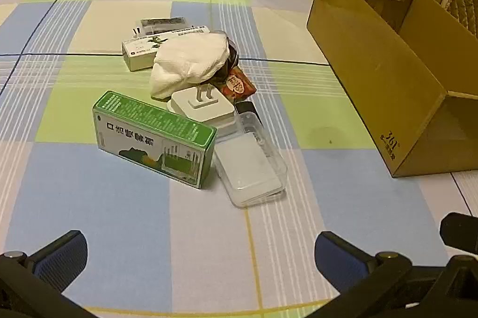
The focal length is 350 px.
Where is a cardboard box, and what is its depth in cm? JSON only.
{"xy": [438, 104], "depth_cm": 28.8}
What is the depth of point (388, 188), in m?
0.36
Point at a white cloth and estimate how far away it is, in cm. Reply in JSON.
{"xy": [188, 60], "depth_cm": 39.2}
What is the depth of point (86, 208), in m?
0.31
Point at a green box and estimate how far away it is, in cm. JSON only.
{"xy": [144, 134], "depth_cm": 31.1}
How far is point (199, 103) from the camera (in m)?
0.38
